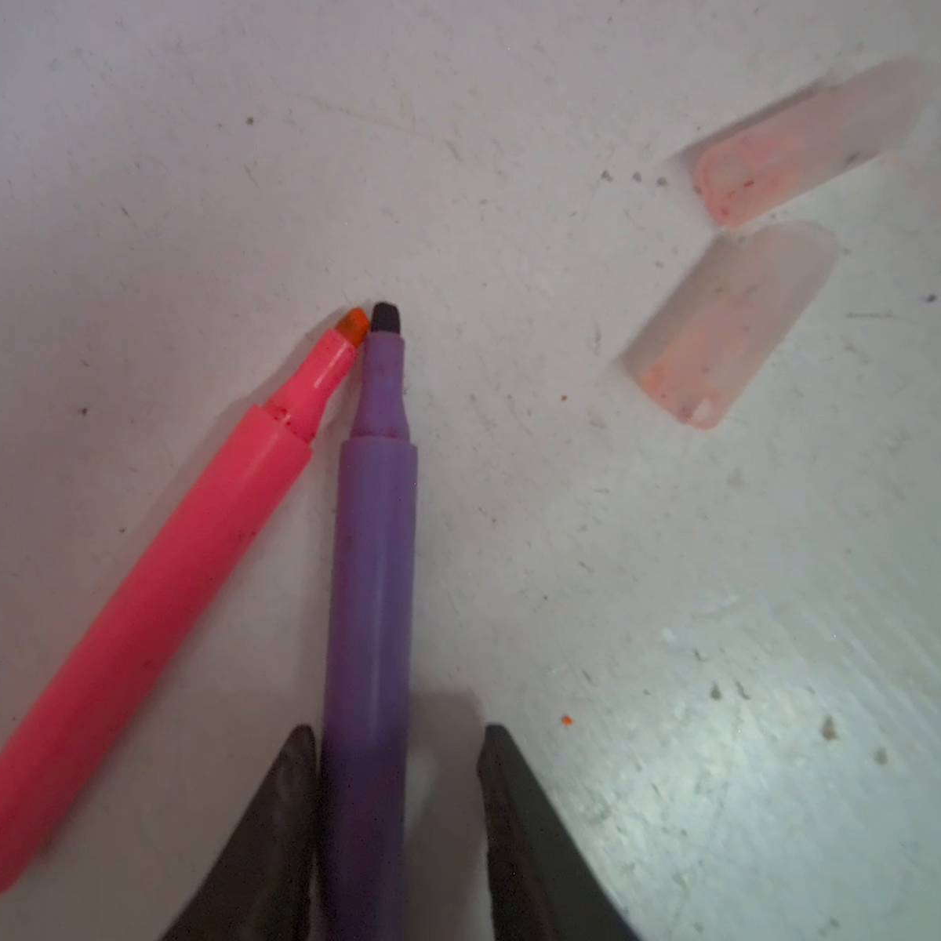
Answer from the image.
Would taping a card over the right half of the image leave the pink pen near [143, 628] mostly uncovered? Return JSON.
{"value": "yes"}
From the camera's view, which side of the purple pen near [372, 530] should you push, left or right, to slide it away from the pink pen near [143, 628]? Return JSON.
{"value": "left"}
